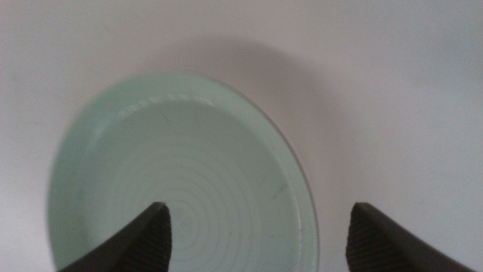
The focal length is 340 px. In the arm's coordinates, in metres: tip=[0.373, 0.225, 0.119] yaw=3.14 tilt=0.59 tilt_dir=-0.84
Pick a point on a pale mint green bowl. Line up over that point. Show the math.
Pale mint green bowl: at (171, 143)
Going straight down, the gripper lands at: (316, 199)
Gap right in the image ~ -0.089 m
Gap up in the image ~ 0.034 m
Image right, in the arm's axes = (cos(yaw), sin(yaw)) = (cos(3.14), sin(3.14)) = (-1.000, 0.002)
Image up, in the arm's axes = (-sin(yaw), cos(yaw)) = (-0.002, -1.000)
Move = gap right * image right + gap up * image up = -0.089 * (-1.000, 0.002) + 0.034 * (-0.002, -1.000) = (0.089, -0.034) m
Target = tip + move = (0.373, 0.225) + (0.089, -0.034) = (0.462, 0.191) m
Length of the move = sqrt(0.089**2 + (-0.034)**2) = 0.095 m
Already lined up (within 0.02 m)? 0.095 >= 0.02, so no
